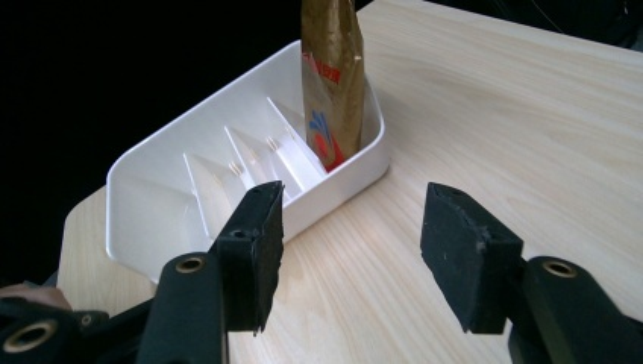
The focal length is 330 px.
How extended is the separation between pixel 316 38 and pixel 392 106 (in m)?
0.135

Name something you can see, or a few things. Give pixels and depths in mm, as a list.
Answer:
- tray (152, 163): 330 mm

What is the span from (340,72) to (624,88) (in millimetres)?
231

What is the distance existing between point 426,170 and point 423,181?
12mm

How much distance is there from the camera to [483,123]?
0.971 feet

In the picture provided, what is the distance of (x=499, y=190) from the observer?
25.1 centimetres

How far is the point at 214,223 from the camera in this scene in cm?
28.0

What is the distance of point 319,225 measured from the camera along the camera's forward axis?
0.972 feet

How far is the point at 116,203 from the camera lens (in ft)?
0.926

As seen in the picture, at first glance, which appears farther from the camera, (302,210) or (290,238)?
(290,238)

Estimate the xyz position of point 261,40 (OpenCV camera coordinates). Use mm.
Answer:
(-181, -432, 1002)

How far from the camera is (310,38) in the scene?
0.849ft

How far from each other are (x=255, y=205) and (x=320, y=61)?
0.193 meters

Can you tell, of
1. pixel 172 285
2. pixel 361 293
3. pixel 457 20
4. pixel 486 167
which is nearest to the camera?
pixel 172 285

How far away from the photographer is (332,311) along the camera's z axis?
0.799 ft

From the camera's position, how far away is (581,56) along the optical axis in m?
0.300

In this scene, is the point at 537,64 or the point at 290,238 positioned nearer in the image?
the point at 290,238

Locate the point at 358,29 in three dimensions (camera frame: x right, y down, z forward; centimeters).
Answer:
(2.5, -10.2, 22.1)
